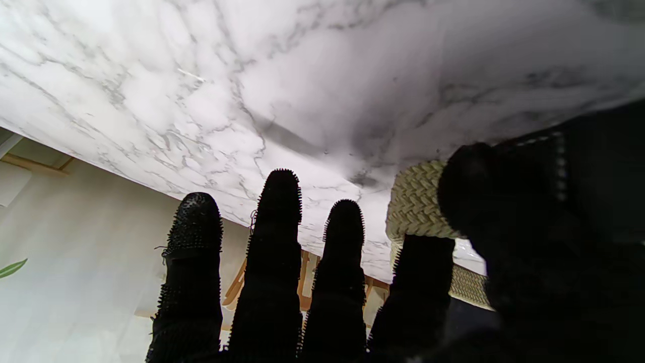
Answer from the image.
In terms of distance to the camera, which is greater: the spot at 15,179 or the spot at 577,118?

the spot at 15,179

How far is the spot at 15,179 located from the spot at 172,273?

484 mm

What's the range from the camera to the spot at 413,23?

67 mm

How far does the camera sit from the spot at 50,176?

414 mm

distance camera the spot at 38,15

107 mm

Need to know how much deeper the spot at 85,118 is than the spot at 172,273.

108 mm

Let me check the distance from the spot at 38,15 to the spot at 413,23.

144 mm

